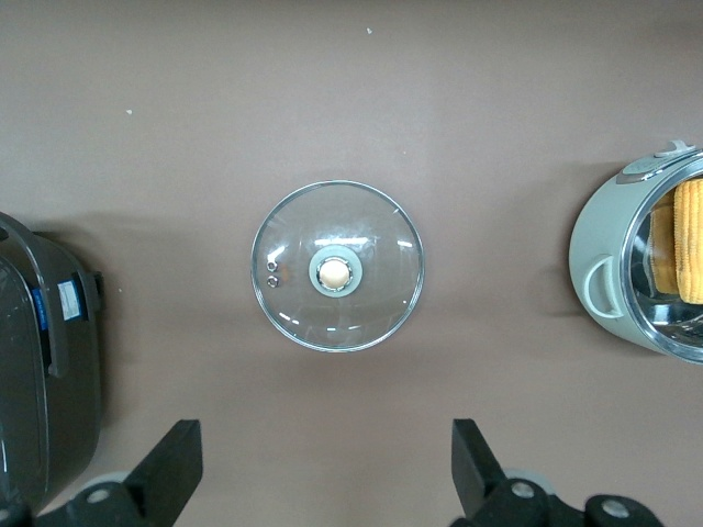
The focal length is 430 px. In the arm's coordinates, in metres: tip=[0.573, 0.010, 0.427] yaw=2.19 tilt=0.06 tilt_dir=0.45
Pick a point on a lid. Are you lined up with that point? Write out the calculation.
Lid: pixel (337, 257)
Going straight down, the gripper lands at: (349, 274)
Error right in the picture ≈ -0.016 m
Error up in the picture ≈ 0.020 m
Picture right, in the arm's axes = (cos(yaw), sin(yaw)) = (cos(2.19), sin(2.19)) = (-0.580, 0.814)
Picture up, in the arm's axes = (-sin(yaw), cos(yaw)) = (-0.814, -0.580)
Move = error right × picture right + error up × picture up = -0.016 × (-0.580, 0.814) + 0.020 × (-0.814, -0.580) = (-0.007, -0.025) m
Goal = tip + move = (0.573, 0.010) + (-0.007, -0.025) = (0.566, -0.015) m
Length of the move = √((-0.007)² + (-0.025)²) = 0.026 m
Lined up (within 0.02 m)? 0.026 ≥ 0.02, so no
